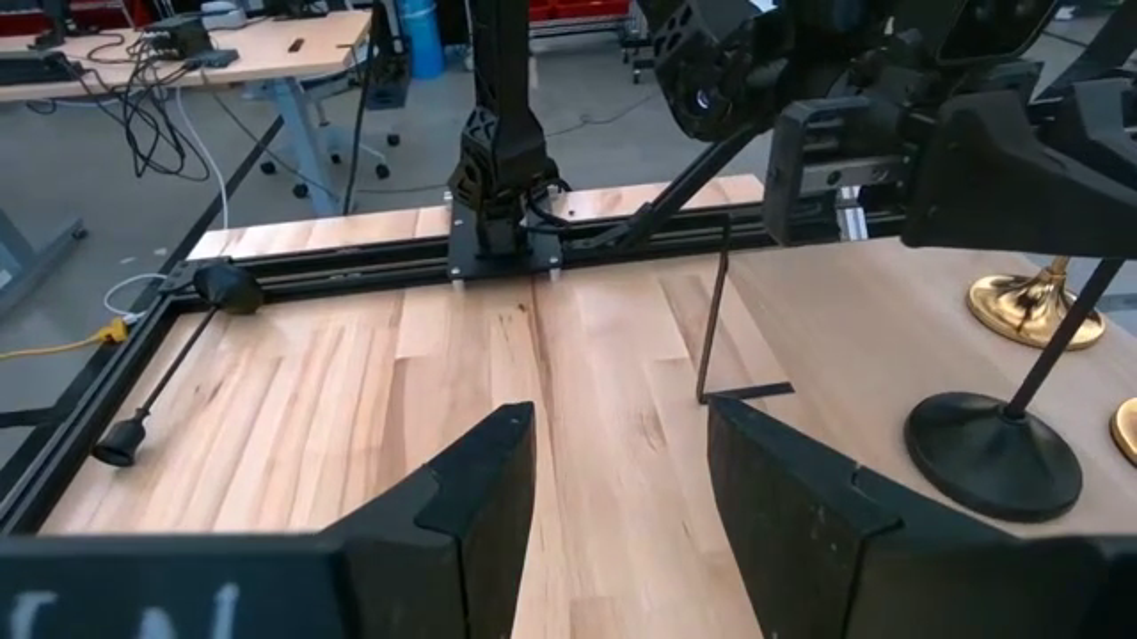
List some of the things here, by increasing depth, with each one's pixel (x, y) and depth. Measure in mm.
- black candlestick holder: [992, 457], 246 mm
- gold candlestick holder: [1029, 311], 328 mm
- wooden desk: [292, 416], 505 mm
- wooden desk: [331, 39], 1883 mm

